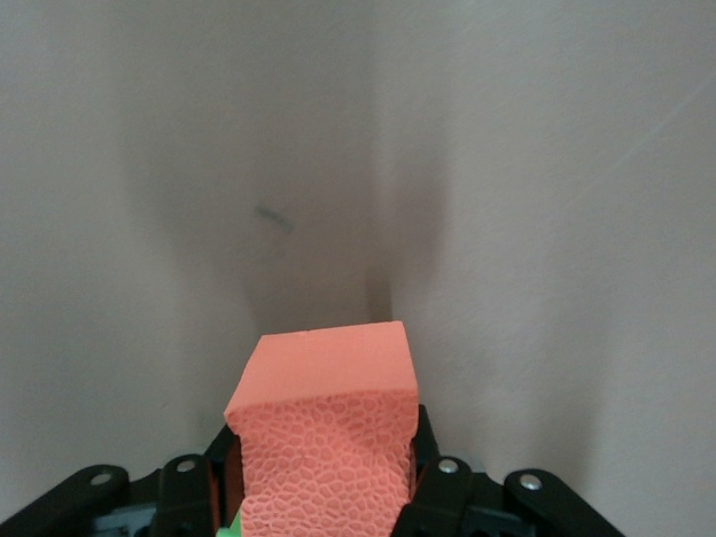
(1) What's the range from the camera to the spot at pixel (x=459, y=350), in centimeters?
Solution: I'd estimate 21.3 cm.
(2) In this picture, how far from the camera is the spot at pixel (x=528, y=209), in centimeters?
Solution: Looks like 19.5 cm.
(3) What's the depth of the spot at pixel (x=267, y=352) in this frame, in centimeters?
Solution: Roughly 17.1 cm from the viewpoint.
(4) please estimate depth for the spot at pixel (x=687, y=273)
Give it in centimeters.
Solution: Its depth is about 19.4 cm.
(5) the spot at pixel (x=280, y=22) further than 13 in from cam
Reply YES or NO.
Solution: NO.
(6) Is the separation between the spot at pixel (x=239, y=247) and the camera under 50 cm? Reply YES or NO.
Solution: YES.
